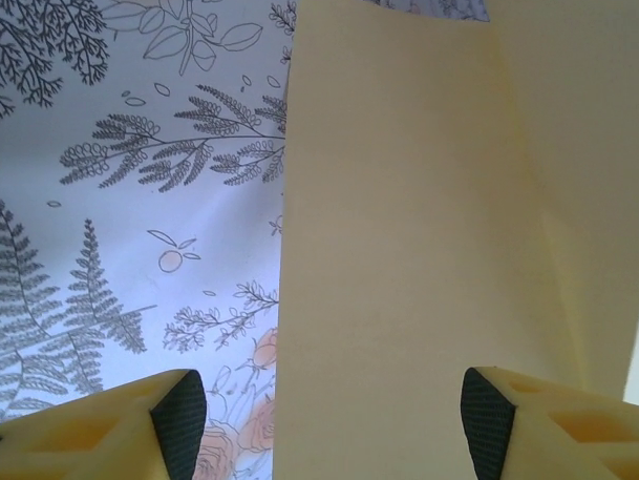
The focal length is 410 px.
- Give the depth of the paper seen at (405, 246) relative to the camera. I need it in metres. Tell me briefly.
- In camera coordinates, the paper seen at (405, 246) has a depth of 0.202 metres.
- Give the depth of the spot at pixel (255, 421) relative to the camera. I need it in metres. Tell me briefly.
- In camera coordinates, the spot at pixel (255, 421) has a depth of 0.188 metres.
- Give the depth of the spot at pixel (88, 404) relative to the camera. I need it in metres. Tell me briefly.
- In camera coordinates, the spot at pixel (88, 404) has a depth of 0.074 metres.
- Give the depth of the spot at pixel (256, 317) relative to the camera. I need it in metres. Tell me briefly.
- In camera coordinates, the spot at pixel (256, 317) has a depth of 0.179 metres.
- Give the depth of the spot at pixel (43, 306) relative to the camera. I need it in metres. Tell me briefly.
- In camera coordinates, the spot at pixel (43, 306) has a depth of 0.120 metres.
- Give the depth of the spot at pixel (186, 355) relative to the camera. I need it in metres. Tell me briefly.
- In camera coordinates, the spot at pixel (186, 355) has a depth of 0.156 metres.
